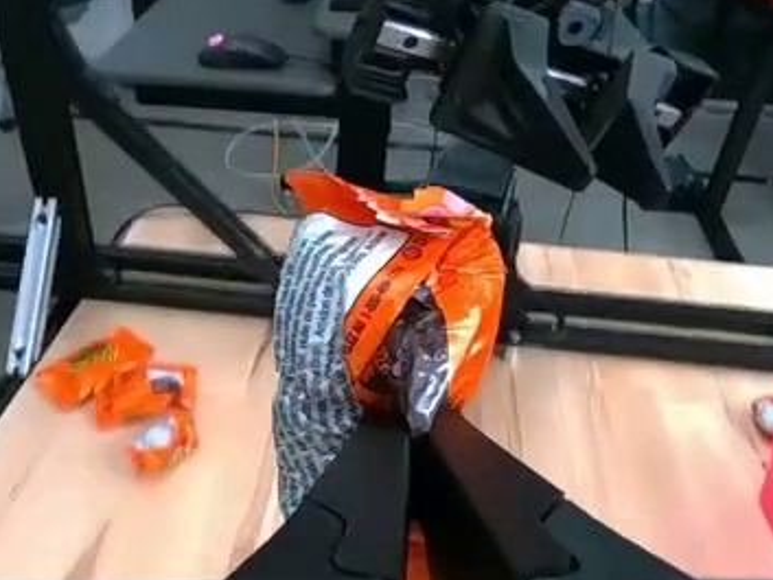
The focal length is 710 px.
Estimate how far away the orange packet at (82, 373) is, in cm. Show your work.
True size: about 8.9 cm
Edge pixels: (46, 396), (140, 339)
Apparent size = sqrt((140 - 46)^2 + (396 - 339)^2) = 110 px
Distance = focal length * true size / apparent size = 710 * 8.9 / 110 = 57.4 cm
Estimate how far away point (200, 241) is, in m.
0.76
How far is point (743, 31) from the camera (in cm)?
323.5
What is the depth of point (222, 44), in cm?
101.9
